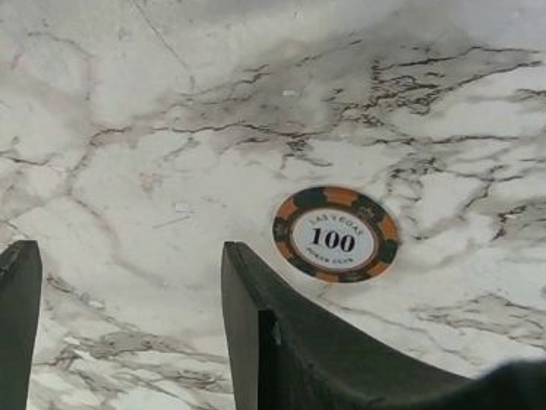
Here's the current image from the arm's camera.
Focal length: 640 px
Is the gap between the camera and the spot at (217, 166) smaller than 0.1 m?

no

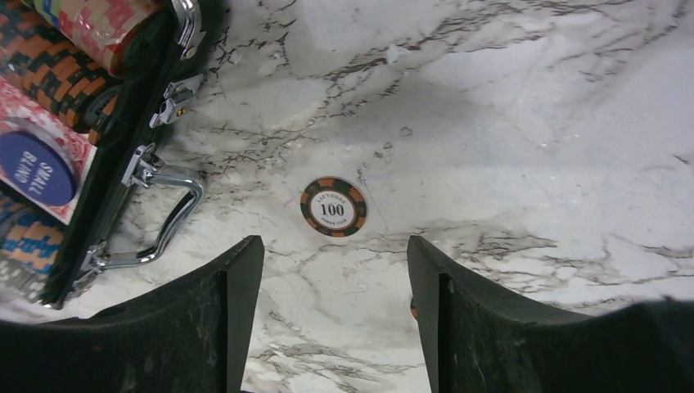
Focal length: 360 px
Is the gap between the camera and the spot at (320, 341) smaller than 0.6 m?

yes

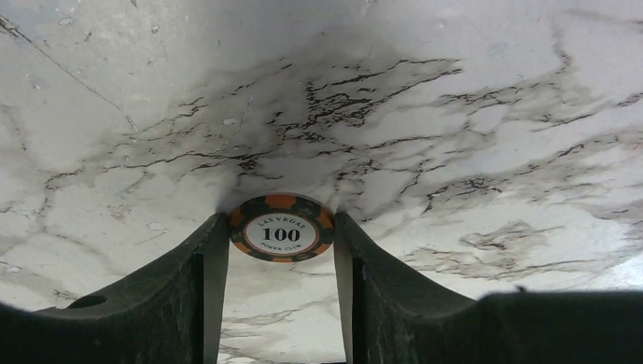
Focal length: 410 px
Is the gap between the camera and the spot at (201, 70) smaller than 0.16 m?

yes

